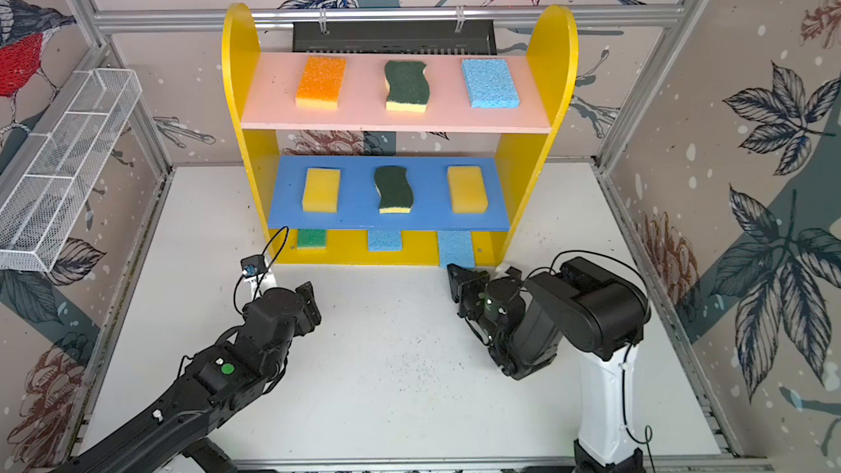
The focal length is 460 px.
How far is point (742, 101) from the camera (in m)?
0.798
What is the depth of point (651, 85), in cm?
106.2
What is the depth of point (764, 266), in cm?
76.4
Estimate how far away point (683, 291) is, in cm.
97.9
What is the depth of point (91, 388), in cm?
91.0
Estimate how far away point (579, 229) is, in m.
1.095
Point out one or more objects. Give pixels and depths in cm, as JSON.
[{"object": "orange topped yellow sponge", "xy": [321, 78], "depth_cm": 76.8}, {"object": "yellow sponge front", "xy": [469, 195], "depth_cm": 95.0}, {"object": "green topped yellow sponge", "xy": [308, 238], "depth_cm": 104.0}, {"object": "yellow sponge", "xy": [320, 192], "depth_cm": 95.3}, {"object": "white wire mesh basket", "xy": [35, 222], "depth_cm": 72.1}, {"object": "yellow shelf with coloured boards", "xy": [412, 163], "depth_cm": 101.2}]
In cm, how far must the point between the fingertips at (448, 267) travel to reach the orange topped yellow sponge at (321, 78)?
49.2
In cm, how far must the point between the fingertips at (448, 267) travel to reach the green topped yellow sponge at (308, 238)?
31.6
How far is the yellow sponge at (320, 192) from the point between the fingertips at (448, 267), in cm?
32.1
